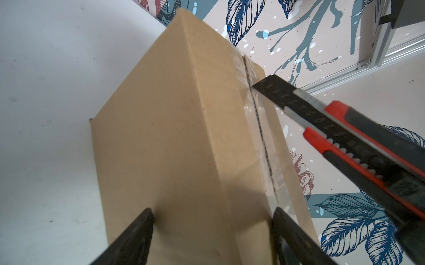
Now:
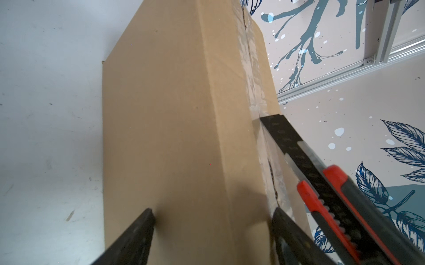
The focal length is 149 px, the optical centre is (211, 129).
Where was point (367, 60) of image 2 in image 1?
[362, 64]
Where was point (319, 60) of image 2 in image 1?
[315, 67]
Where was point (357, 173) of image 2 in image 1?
hidden
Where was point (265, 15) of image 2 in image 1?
[260, 32]
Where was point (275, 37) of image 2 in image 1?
[271, 51]
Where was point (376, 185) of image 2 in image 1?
hidden
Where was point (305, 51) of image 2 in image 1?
[301, 60]
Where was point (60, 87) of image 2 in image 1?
[59, 195]
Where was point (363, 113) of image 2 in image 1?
hidden
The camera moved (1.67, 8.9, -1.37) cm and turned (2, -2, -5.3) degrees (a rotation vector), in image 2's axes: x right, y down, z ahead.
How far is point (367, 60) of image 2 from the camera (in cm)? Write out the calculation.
Same point in image 1: (362, 64)
Lens distortion: small, but non-square pixels can throw off triangulation
Depth ≈ 57.8 cm
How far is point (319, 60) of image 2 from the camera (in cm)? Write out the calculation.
Same point in image 1: (315, 67)
Lens distortion: small, but non-square pixels can throw off triangulation
Depth ≈ 59.7 cm
